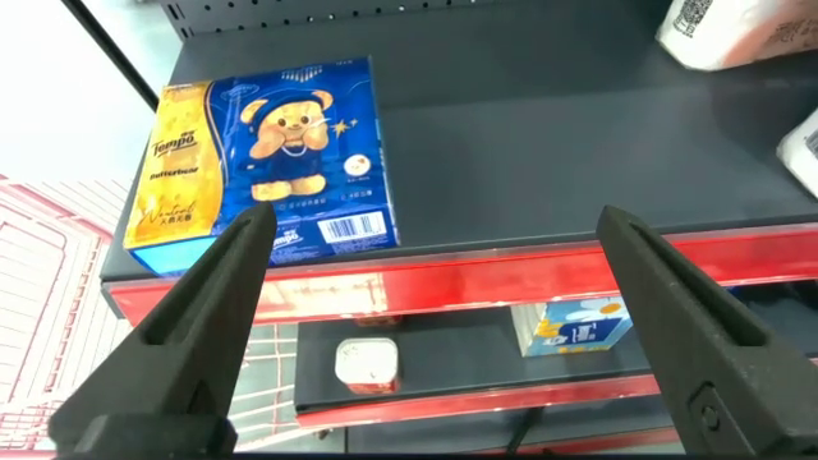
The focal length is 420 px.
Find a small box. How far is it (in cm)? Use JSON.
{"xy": [575, 326], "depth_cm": 56.6}
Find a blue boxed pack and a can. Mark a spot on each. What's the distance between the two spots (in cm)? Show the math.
Blue boxed pack: at (300, 147), depth ~ 27.1 cm
Can: at (367, 363), depth ~ 58.0 cm
Difference across the image ~ 23.5 cm
Depth difference = 58.0 - 27.1 = 30.9 cm
Total distance = sqrt(difference across the image**2 + depth difference**2) = sqrt(23.5**2 + 30.9**2) = 38.8 cm
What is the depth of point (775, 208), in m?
0.28
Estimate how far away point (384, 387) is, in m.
0.61
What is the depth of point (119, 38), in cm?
58.3
